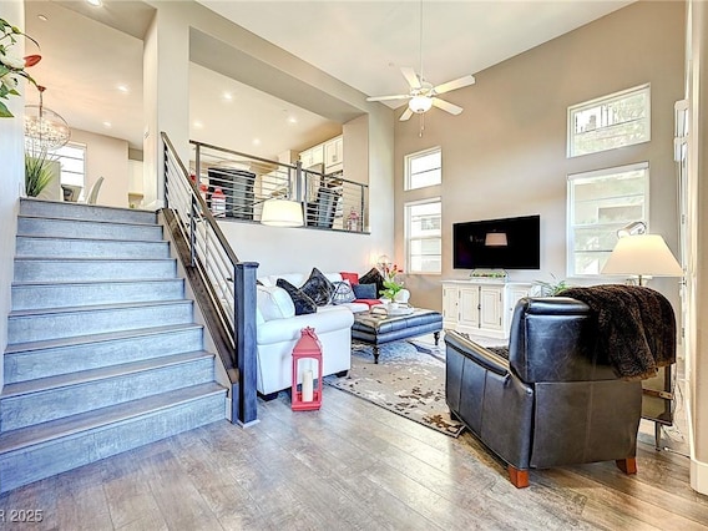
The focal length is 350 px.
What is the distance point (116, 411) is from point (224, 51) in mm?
5017

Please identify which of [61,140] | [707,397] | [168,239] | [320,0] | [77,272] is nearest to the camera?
[707,397]

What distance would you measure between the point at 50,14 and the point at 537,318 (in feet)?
21.6

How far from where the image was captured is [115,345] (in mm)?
2514

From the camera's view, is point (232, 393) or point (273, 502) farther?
point (232, 393)

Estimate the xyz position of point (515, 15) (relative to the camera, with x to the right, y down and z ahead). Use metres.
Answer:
(2.19, -3.37, 4.55)

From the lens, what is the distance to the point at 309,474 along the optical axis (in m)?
1.90

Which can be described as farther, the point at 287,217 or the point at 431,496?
the point at 287,217

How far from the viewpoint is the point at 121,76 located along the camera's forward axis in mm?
6090

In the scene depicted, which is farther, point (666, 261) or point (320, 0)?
point (320, 0)

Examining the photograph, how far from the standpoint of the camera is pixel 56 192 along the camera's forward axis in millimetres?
4549

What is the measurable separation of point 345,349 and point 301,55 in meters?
4.97

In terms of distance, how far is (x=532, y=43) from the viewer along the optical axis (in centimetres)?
507

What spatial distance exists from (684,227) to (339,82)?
5664mm

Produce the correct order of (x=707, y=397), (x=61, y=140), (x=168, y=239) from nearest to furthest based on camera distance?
(x=707, y=397)
(x=168, y=239)
(x=61, y=140)

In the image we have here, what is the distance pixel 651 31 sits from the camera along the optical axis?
4053 millimetres

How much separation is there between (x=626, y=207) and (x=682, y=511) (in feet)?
13.1

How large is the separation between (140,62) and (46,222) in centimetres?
384

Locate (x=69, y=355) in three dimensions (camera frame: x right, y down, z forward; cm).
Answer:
(-184, 59, 235)

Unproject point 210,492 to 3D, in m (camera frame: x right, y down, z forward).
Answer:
(-0.71, 1.14, 1.77)

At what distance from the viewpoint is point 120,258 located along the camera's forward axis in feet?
10.6

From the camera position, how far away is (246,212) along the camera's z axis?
5324mm

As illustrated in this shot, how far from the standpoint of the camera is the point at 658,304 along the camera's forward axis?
1738mm
